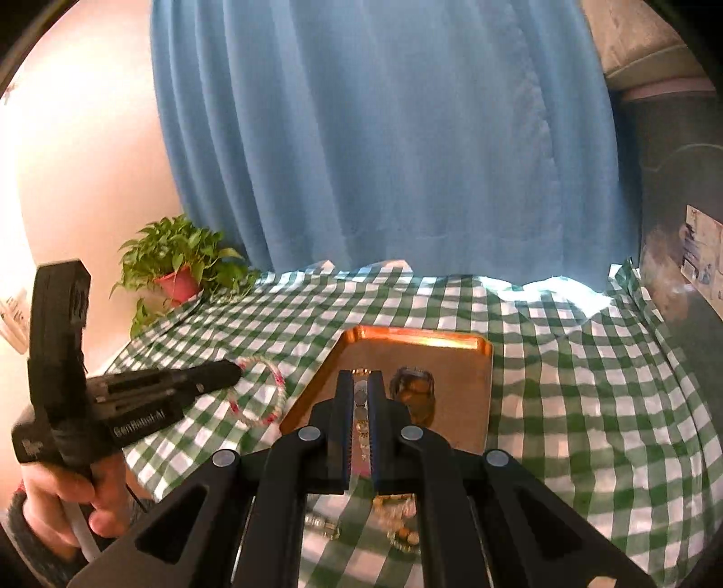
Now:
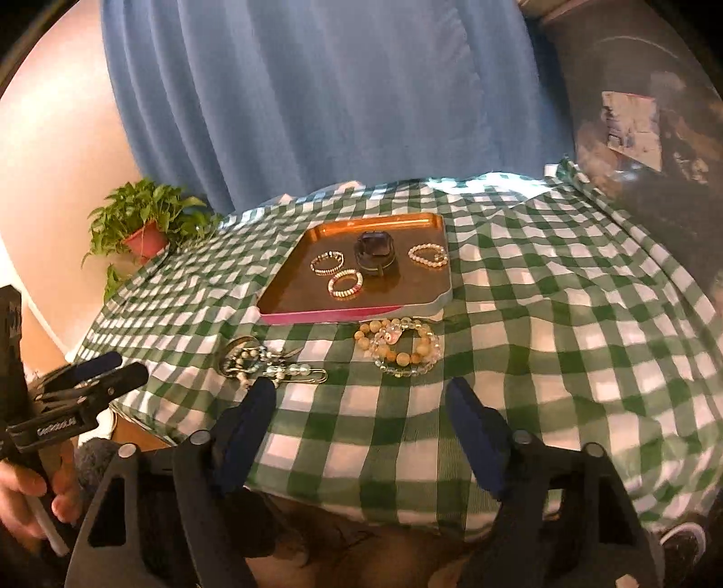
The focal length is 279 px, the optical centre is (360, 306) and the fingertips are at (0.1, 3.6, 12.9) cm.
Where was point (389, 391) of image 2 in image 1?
[392, 565]
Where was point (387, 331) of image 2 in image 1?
[406, 504]
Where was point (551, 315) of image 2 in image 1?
[570, 507]
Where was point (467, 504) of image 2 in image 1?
out of view
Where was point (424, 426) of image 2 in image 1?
out of view
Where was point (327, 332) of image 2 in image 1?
[347, 485]
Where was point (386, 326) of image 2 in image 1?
[405, 499]
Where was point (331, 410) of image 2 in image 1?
[337, 568]
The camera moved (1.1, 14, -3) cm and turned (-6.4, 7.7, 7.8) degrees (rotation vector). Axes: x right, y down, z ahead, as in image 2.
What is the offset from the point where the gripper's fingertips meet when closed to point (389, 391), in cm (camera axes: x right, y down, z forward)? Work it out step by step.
In image 1: (392, 565)
Lens distortion: too large to triangulate
Depth ≈ 23.3 cm
Right of the camera ≈ 2.5 cm
Down from the camera ≈ 7.4 cm
From the fingertips = (right, down, depth) - fingertips = (2.5, 7.4, 23.3) - (0.1, 3.6, 12.9) = (2.4, 3.8, 10.4) cm
If I closed now, would that point be between the fingertips? no
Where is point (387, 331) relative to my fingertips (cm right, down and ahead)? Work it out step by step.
In image 1: (406, 504)
Lens distortion: too large to triangulate
Depth ≈ 27.8 cm
Right of the camera = (x - centre x) · depth / focal length = (387 - 360) · 27.8 / 279 = 2.7 cm
Down from the camera = (y - centre y) · depth / focal length = (331 - 306) · 27.8 / 279 = 2.5 cm
From the fingertips = (right, down, depth) - fingertips = (2.7, 2.5, 27.8) - (0.1, 3.6, 12.9) = (2.6, -1.1, 14.9) cm
If I closed now, would that point be between the fingertips? no
